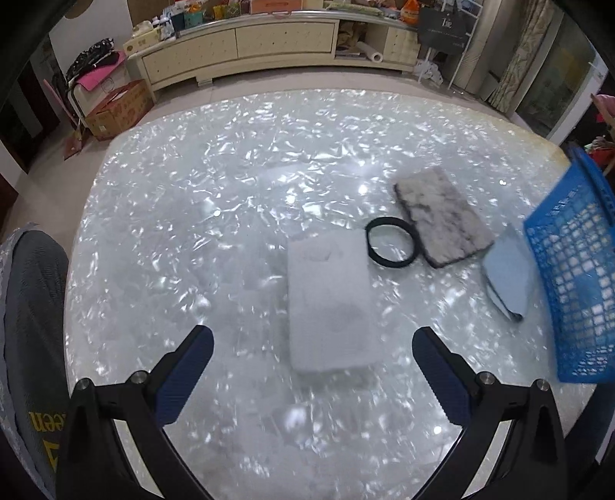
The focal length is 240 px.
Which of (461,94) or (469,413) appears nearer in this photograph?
(469,413)

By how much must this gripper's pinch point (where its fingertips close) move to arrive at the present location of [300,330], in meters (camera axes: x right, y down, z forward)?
(-0.006, 0.009, 0.006)

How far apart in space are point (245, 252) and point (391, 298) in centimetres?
11.6

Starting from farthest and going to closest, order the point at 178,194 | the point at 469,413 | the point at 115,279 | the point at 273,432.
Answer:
1. the point at 178,194
2. the point at 115,279
3. the point at 273,432
4. the point at 469,413

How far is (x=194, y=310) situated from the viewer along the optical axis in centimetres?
15.6

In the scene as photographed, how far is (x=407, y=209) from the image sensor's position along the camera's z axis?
0.624 ft

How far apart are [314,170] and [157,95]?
147.7 centimetres

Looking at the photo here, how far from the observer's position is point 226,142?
222mm

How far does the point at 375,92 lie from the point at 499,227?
0.257 metres

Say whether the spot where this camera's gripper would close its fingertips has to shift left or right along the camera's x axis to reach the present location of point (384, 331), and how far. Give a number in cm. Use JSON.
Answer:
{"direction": "right", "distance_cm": 5.3}

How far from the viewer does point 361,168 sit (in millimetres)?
214

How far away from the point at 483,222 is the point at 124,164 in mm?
417

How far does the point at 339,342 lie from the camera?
5.30 inches

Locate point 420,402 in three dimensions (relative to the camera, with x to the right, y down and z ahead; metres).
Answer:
(0.081, 0.107, 0.137)

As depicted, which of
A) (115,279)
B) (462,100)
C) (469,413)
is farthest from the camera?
(462,100)

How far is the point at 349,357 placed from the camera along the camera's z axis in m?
0.131

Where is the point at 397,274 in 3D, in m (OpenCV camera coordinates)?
(0.068, 0.013, 0.175)

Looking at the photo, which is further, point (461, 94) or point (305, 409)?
point (461, 94)

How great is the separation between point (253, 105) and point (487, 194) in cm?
31.4

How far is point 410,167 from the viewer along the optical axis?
0.221 m

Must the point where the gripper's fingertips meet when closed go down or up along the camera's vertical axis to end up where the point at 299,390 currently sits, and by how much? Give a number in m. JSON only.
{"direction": "down", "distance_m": 0.054}

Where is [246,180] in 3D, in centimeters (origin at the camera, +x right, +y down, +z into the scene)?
(-5.8, -7.0, 20.2)

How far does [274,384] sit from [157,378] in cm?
9.5

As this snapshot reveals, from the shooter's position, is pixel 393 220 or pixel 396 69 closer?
pixel 393 220

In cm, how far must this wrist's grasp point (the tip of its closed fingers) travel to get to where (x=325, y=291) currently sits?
2.3

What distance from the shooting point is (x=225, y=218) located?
0.609 feet

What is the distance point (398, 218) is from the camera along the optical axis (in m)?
0.185
